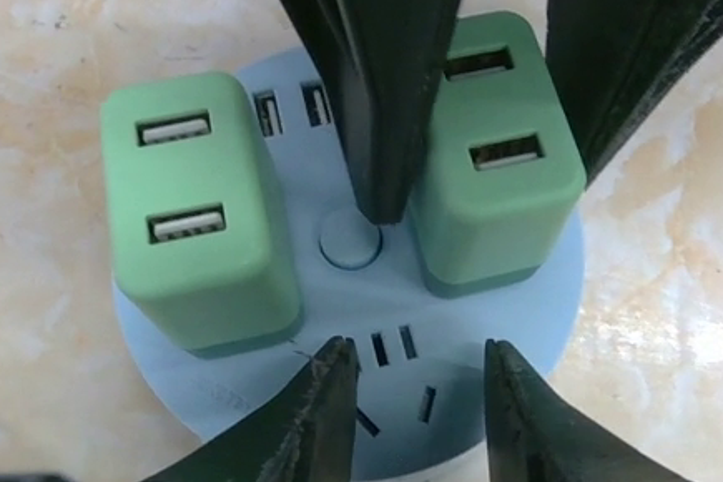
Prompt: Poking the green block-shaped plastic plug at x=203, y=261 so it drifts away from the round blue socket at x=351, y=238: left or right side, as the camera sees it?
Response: Right

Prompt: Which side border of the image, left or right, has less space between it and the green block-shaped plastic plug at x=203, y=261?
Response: Left

